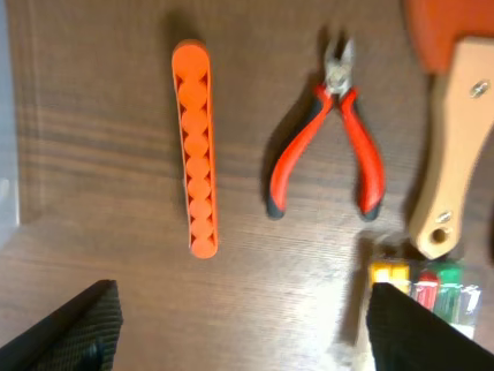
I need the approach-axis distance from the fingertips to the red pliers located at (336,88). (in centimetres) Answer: 13.2
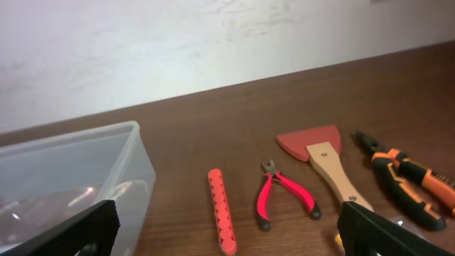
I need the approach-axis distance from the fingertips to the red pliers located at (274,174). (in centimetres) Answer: 18.8
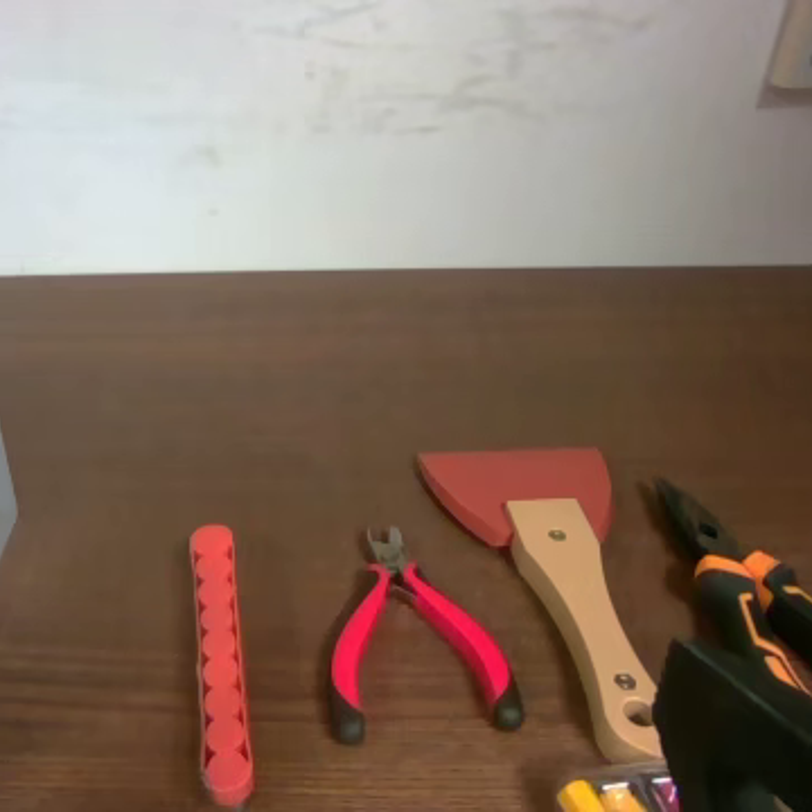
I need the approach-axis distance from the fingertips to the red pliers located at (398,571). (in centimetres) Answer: 18.7
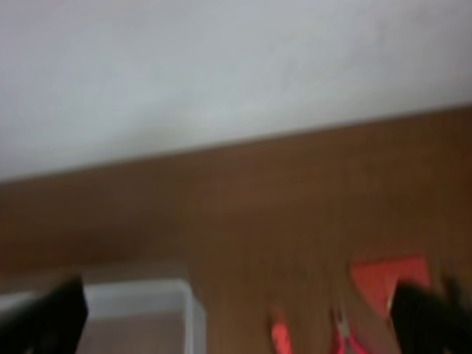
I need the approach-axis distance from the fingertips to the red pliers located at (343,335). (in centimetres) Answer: 20.5
